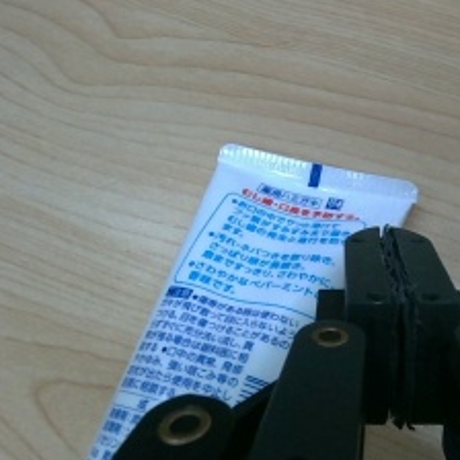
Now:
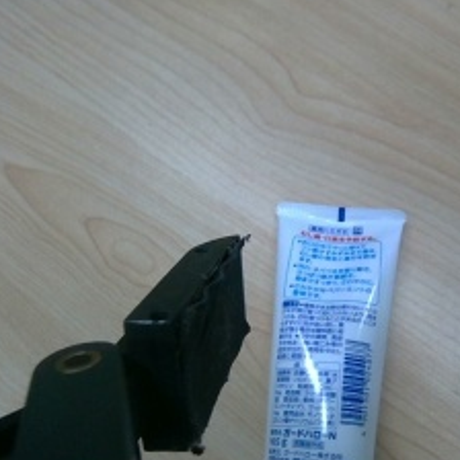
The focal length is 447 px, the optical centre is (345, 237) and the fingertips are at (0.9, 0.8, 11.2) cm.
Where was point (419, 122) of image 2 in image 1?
[290, 36]
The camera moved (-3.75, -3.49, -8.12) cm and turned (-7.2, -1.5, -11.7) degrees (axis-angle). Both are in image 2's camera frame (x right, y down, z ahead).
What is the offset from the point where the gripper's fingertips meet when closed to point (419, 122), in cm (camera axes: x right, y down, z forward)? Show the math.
Same point in image 1: (290, 36)
Lens distortion: small
Corrected for the turn = (290, 36) rotated by (7.2, 1.5, 11.7) degrees = (349, -42)
Disparity in y = -42 - 122 = -164 px
Pixels from centre = -42 - 237 = -279 px
Depth = (focal length · move down - pixels from centre · move ahead) / disparity = (447 · (-3.49) - (-279) · (-8.12)) / (-164) = (-1560.03 - 2265.48) / (-164) = -3825.51 / (-164) = 23.3 cm
Right of the camera = (x - centre x) · depth / focal length = (419 - 345) · 23.3 / 447 = 3.9 cm
Down from the camera = (y - centre y) · depth / focal length = (122 - 237) · 23.3 / 447 = -6.0 cm
Offset = (right, down, depth) - fingertips = (3.9, -6.0, 23.3) - (0.9, 0.8, 11.2) = (3.0, -6.8, 12.1) cm
Between the fingers? no
